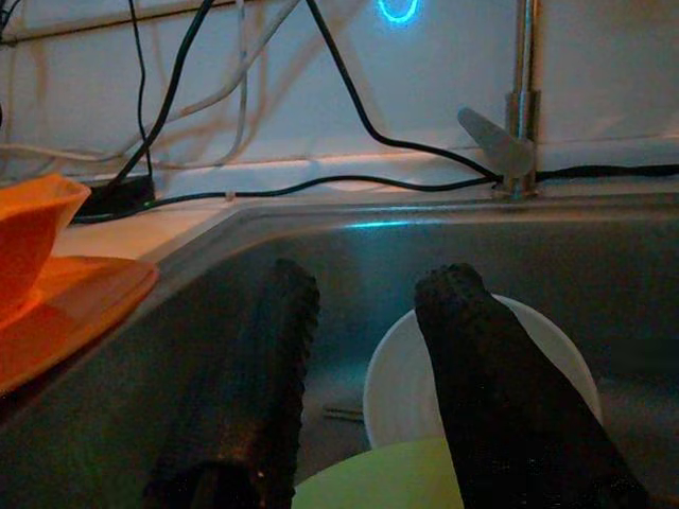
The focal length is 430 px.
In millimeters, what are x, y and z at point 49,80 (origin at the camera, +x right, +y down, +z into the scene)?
(-343, -200, 504)

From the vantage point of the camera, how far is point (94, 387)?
208 millimetres

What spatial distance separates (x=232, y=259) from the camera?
33.6cm

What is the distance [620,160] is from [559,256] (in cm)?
12.4

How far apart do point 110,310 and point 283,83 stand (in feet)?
0.997

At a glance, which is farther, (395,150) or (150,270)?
(395,150)

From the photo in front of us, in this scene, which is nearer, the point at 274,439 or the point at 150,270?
the point at 274,439

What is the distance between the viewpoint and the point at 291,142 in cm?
46.8

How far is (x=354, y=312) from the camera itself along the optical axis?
398mm

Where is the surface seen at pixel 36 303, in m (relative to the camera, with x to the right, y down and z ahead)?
(-0.177, 0.032, 0.248)

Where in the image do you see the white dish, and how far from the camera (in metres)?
(399, 392), 0.338 metres

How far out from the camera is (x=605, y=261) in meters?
0.338

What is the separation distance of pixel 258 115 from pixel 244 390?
44.0 cm

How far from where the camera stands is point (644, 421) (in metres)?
0.346

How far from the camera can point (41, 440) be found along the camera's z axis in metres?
0.181

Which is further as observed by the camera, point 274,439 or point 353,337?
point 353,337

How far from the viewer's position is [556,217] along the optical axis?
0.342 metres

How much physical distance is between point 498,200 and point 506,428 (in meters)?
0.329
